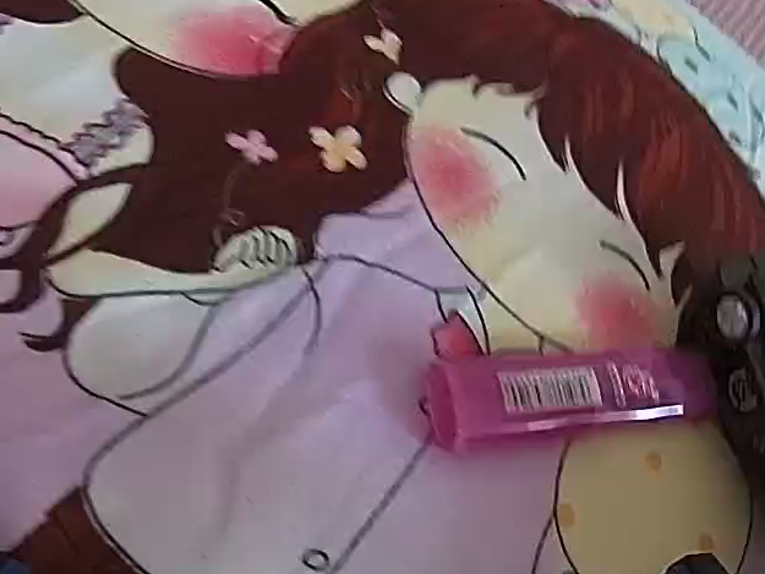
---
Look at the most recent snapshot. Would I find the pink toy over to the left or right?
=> right
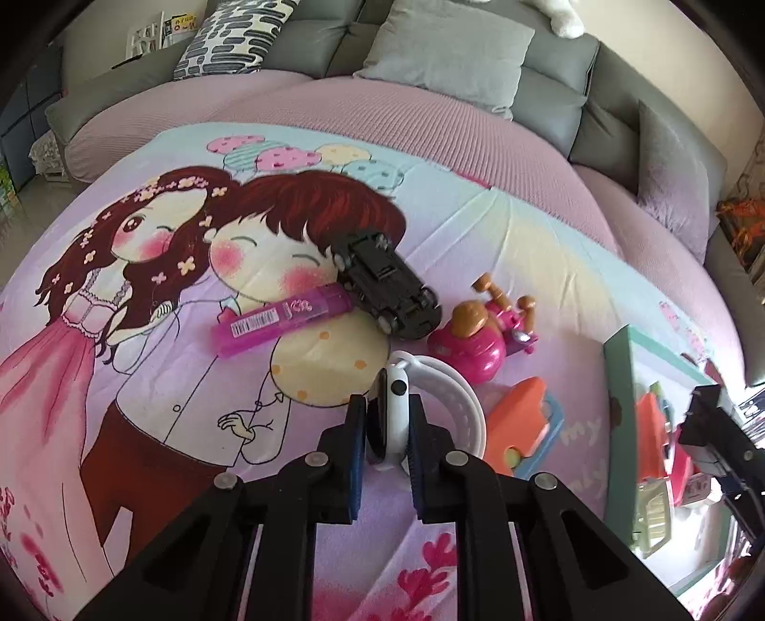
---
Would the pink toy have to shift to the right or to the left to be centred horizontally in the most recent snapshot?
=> right
